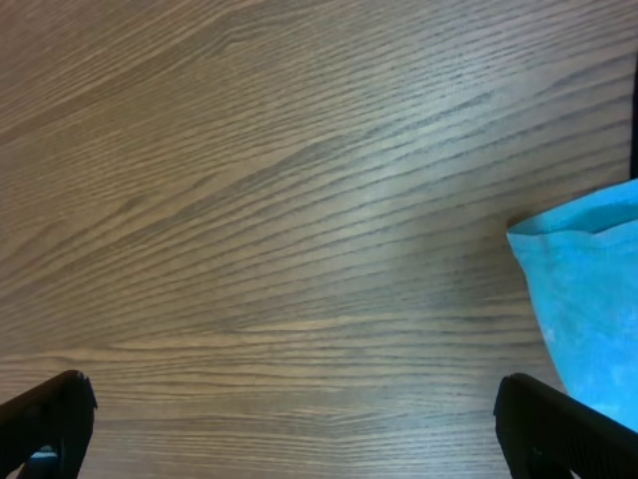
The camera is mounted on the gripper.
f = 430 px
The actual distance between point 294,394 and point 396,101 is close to 22.0 cm.
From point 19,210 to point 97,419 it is 21.3 cm.
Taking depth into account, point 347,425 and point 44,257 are 31.0 cm apart.
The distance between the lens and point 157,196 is 33.5 cm.
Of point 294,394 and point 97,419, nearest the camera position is point 294,394.
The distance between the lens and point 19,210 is 38.8 cm.
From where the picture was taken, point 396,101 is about 26.7 cm away.
